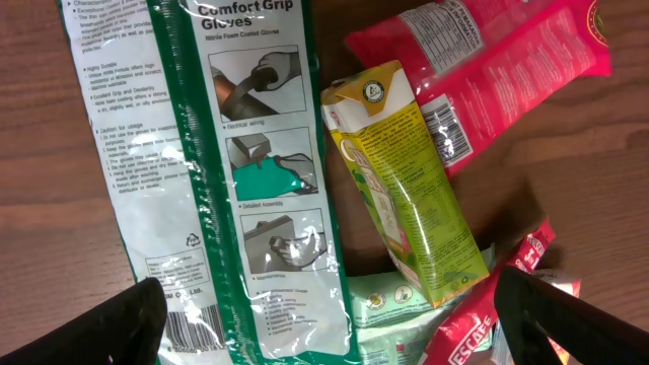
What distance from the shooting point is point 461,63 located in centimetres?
18.5

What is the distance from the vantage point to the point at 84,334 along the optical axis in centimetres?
6.5

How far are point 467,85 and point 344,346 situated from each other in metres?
0.181

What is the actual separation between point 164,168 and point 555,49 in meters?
0.241

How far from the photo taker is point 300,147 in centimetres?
19.1

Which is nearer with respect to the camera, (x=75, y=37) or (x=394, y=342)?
(x=75, y=37)

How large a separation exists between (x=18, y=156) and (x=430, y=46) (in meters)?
0.247

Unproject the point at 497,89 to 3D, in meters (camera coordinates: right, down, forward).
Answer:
(0.103, -0.054, 0.192)

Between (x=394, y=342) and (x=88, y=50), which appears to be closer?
(x=88, y=50)

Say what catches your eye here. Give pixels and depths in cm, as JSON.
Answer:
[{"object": "pink pouch", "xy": [487, 61], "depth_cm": 18.7}, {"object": "red packet", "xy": [477, 324], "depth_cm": 21.8}, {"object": "pale green packet", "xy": [395, 305], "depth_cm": 21.6}, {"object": "yellow-green carton", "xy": [406, 183], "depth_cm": 16.9}]

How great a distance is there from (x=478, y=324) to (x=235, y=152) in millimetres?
194

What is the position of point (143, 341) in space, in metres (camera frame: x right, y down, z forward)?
(-0.047, 0.042, 0.085)

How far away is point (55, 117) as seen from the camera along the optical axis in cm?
19.2

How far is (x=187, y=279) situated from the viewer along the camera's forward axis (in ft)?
0.668

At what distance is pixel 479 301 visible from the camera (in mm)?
219

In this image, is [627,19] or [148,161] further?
[627,19]

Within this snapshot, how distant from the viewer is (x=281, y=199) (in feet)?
0.644

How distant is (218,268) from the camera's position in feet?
0.673
